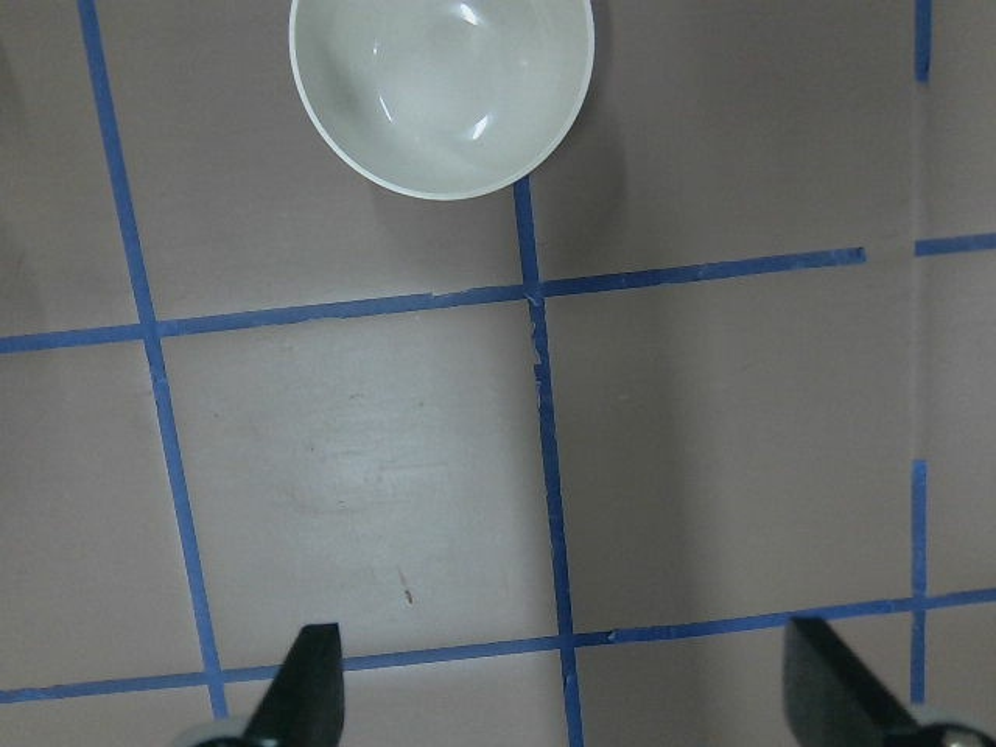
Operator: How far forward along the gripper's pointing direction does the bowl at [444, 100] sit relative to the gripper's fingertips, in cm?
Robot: Approximately 28.7 centimetres.
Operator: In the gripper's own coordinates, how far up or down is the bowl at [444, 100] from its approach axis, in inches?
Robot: You'd move 7.4 inches up.
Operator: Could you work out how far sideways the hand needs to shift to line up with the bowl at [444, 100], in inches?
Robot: Best guess: 1.9 inches left.
